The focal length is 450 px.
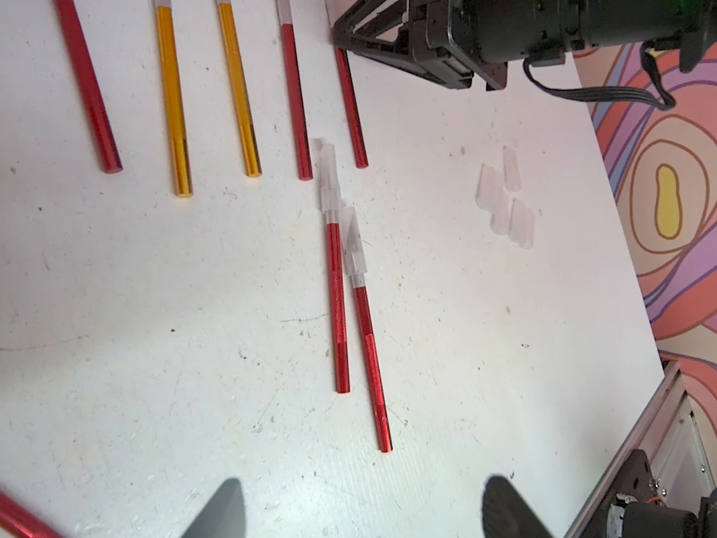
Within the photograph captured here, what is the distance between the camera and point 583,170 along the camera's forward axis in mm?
542

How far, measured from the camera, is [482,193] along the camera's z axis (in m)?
0.395

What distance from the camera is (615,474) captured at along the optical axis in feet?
1.518

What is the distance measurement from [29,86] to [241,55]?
0.109 metres

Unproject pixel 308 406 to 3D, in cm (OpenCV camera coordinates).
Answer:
(-2.7, 7.0, 25.1)

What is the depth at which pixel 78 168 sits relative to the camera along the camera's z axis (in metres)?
0.195

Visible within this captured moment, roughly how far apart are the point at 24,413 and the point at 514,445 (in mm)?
325

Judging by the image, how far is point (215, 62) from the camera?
0.246 metres

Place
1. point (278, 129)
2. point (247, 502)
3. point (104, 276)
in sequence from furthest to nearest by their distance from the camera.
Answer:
1. point (278, 129)
2. point (247, 502)
3. point (104, 276)

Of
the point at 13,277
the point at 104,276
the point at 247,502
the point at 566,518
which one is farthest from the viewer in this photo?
the point at 566,518

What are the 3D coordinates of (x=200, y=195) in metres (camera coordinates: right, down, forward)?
(-0.080, -0.036, 0.230)

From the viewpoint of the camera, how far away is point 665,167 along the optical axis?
592 millimetres

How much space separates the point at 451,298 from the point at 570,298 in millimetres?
192

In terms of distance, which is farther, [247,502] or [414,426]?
[414,426]

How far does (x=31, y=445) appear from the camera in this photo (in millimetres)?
172

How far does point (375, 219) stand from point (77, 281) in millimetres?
178

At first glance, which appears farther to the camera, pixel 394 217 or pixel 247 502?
pixel 394 217

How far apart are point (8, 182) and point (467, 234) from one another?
299 mm

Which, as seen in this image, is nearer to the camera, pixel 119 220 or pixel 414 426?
pixel 119 220

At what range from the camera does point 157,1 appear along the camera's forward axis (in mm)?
226

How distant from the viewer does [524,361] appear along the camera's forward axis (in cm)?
39.4

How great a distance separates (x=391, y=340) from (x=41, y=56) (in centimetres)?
23.1

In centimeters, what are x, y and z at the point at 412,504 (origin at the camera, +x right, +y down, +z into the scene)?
(3.4, 13.7, 28.7)
